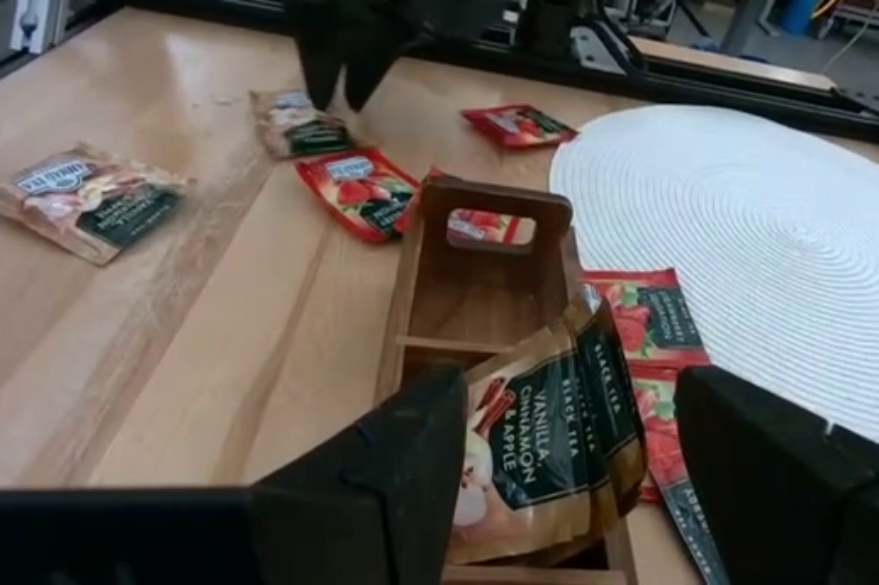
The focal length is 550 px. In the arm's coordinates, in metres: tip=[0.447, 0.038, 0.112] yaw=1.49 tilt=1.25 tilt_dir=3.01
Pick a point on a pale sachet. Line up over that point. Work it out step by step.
Pale sachet: pixel (550, 433)
Spot straight below the gripper: (519, 521)
Offset right in the image ≈ 0.006 m
Offset up in the image ≈ 0.021 m
Image right, in the arm's axes = (cos(yaw), sin(yaw)) = (cos(1.49), sin(1.49)) = (0.081, 0.997)
Image up, in the arm's axes = (-sin(yaw), cos(yaw)) = (-0.997, 0.081)
Move = offset right × image right + offset up × image up = 0.006 × (0.081, 0.997) + 0.021 × (-0.997, 0.081) = (-0.020, 0.008) m
Target = tip + move = (0.447, 0.038) + (-0.020, 0.008) = (0.427, 0.046) m
Length of the move = √((-0.020)² + 0.008²) = 0.022 m
Lined up before moving (within 0.02 m)? 0.022 ≥ 0.02, so no
